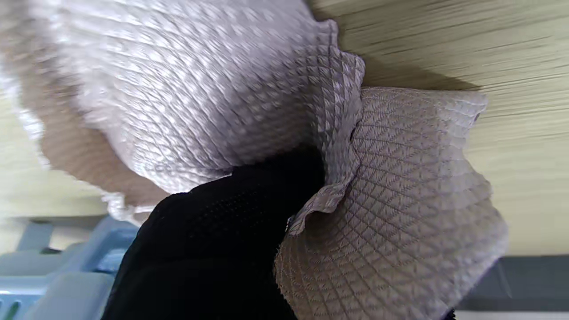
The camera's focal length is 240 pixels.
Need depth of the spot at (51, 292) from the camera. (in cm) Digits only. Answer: 15.7
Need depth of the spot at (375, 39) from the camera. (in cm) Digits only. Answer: 6.6
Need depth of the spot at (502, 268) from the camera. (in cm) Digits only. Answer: 43.8
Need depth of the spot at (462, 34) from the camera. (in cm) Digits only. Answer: 6.4
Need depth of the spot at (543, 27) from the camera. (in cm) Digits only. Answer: 6.2
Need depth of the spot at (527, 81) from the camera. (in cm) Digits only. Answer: 7.8
